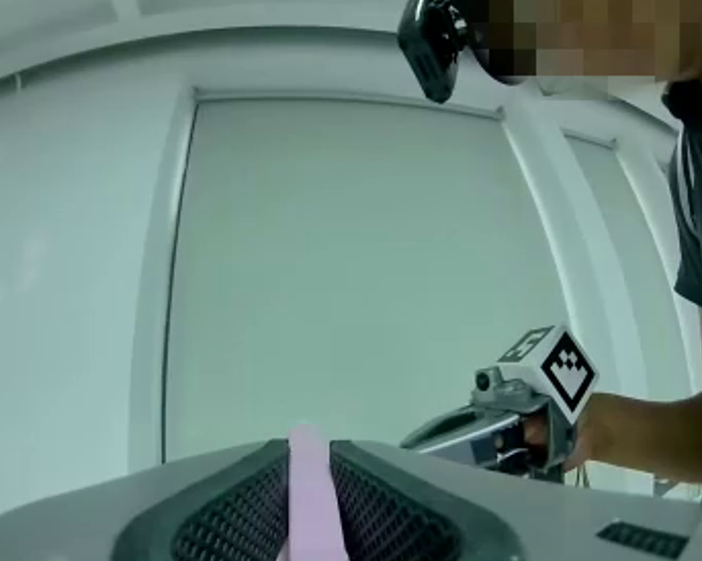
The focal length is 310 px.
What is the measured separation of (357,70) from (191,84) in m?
0.746

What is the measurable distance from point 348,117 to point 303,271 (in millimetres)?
779

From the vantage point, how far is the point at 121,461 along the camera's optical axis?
563 millimetres

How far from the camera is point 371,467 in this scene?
0.086 m

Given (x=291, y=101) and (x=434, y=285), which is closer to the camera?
(x=434, y=285)

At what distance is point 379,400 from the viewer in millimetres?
930

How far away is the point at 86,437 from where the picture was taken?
55.8 centimetres

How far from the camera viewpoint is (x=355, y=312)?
101.2 centimetres

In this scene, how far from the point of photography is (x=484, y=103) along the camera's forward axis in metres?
1.472

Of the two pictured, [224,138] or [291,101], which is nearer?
[224,138]

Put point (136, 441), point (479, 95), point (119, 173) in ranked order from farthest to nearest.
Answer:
point (479, 95)
point (119, 173)
point (136, 441)

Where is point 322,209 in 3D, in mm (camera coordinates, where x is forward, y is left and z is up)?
(1120, 102, 261)

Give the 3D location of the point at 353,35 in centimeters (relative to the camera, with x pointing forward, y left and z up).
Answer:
(128.8, -4.6, 118.0)

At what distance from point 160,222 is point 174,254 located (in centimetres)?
12.8

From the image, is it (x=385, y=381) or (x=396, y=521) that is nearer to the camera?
(x=396, y=521)

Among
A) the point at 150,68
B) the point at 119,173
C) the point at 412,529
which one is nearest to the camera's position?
the point at 412,529

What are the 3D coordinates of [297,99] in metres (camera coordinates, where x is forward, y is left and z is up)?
(1.307, 0.225, 0.845)

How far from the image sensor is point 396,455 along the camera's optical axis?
9.3 cm

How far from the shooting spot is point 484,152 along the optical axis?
55.55 inches

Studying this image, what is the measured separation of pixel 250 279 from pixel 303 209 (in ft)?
1.075

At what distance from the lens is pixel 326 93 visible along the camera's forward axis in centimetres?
132.4

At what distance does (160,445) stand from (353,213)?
1019mm

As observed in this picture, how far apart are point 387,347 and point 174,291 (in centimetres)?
72.6
